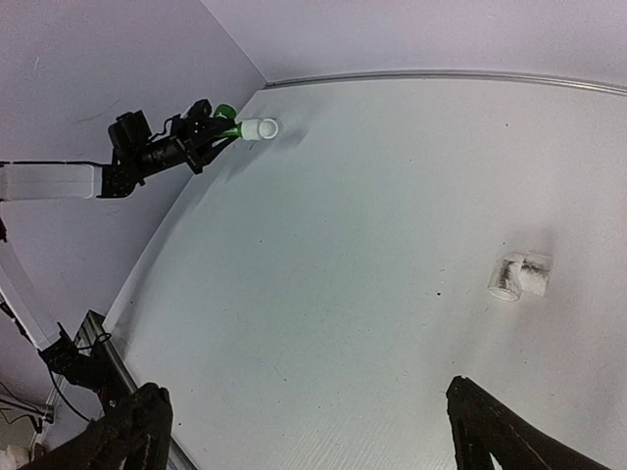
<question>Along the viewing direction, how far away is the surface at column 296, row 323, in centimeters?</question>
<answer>40.8 centimeters</answer>
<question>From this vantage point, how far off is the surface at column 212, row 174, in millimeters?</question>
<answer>713 millimeters</answer>
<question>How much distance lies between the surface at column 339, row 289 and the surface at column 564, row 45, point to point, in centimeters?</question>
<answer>48.5 centimeters</answer>
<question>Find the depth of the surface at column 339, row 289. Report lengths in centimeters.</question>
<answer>40.1 centimeters</answer>
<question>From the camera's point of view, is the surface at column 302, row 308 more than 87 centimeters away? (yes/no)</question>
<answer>no</answer>
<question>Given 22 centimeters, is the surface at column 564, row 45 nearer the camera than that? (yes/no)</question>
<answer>no</answer>
